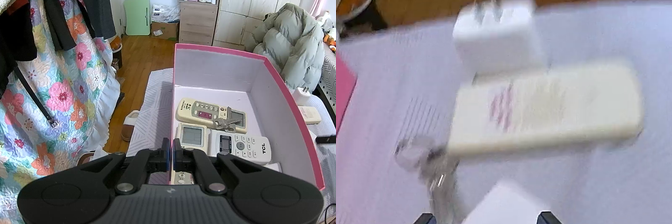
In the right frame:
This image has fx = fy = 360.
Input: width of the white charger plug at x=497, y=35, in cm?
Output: 5.4 centimeters
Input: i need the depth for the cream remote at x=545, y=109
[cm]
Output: 21.4 centimeters
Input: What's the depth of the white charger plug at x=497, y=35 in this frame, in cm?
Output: 21.7 centimeters
